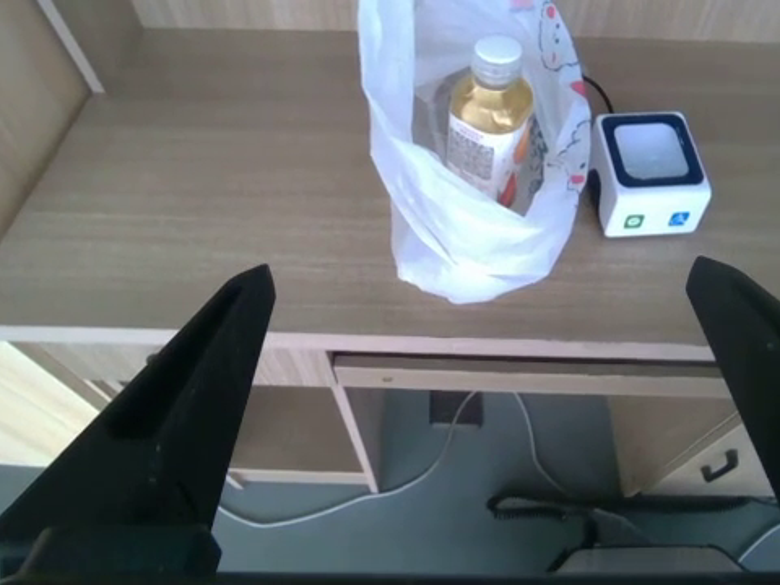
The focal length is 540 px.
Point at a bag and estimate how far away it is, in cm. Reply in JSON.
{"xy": [462, 244], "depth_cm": 40.9}
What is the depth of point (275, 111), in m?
0.639
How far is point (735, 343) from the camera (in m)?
0.109
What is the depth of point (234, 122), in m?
0.627
